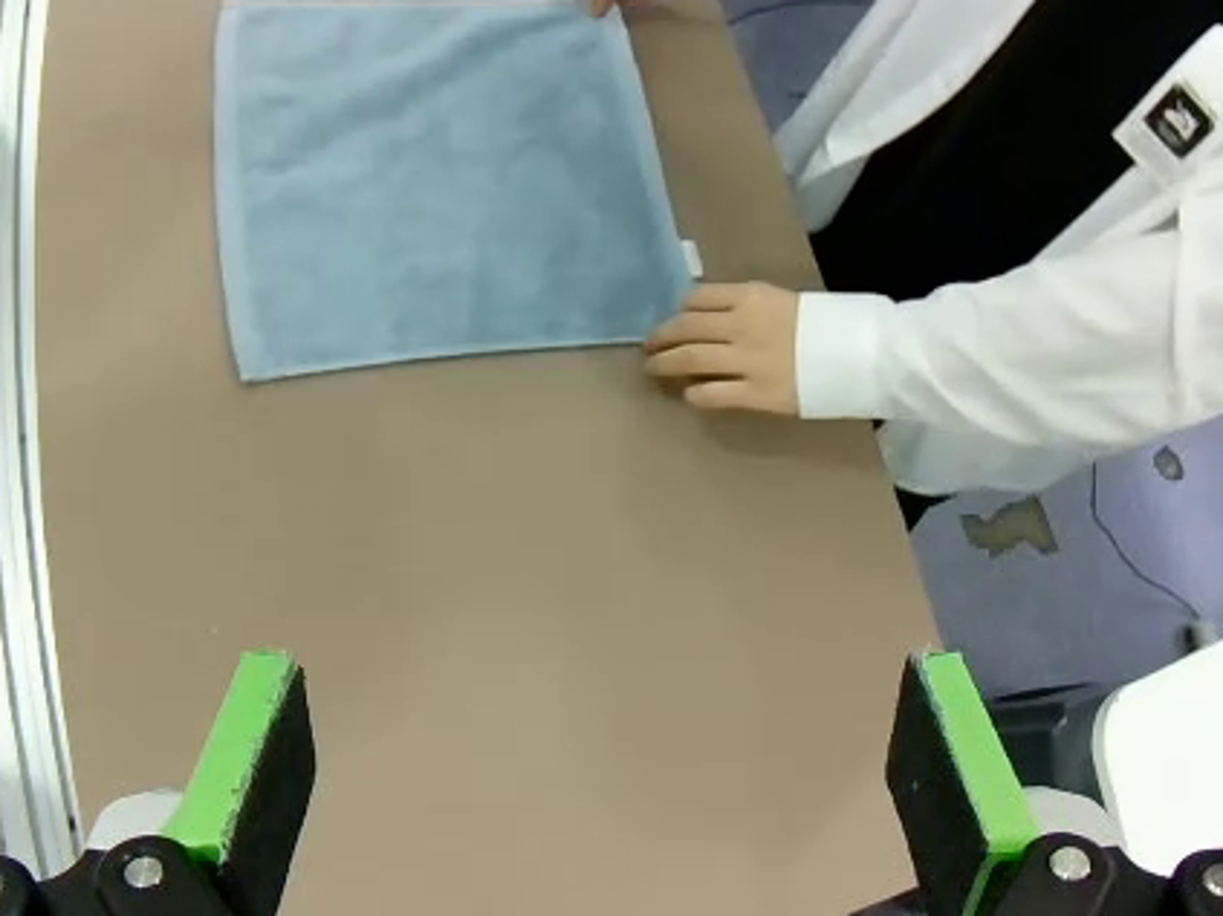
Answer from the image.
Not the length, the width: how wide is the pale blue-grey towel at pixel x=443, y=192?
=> 0.345 m.
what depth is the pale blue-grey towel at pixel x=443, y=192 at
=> 0.770 m.
